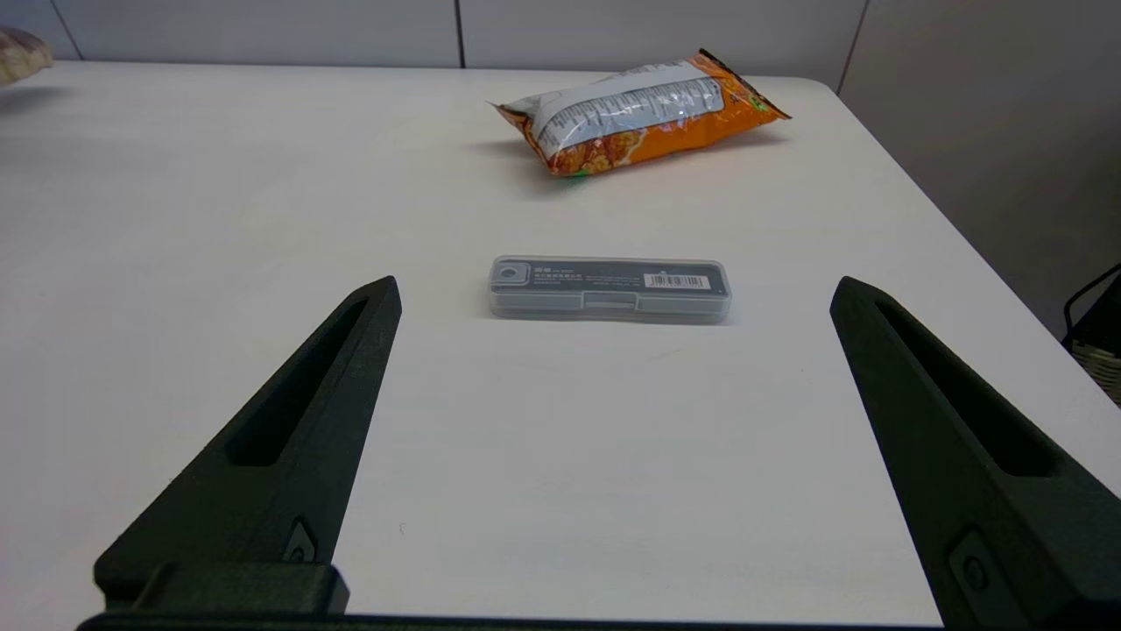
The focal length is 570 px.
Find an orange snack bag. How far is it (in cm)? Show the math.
Location: (640, 109)
Opposite edges: (631, 70), (655, 159)
Apparent size = sqrt((655 - 631)^2 + (159 - 70)^2) = 92 px
Actual size: about 7.7 cm
Depth = focal length * actual size / apparent size = 570 * 7.7 / 92 = 47.7 cm
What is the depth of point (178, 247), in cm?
39.0
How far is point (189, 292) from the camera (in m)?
0.355
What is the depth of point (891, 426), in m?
0.103
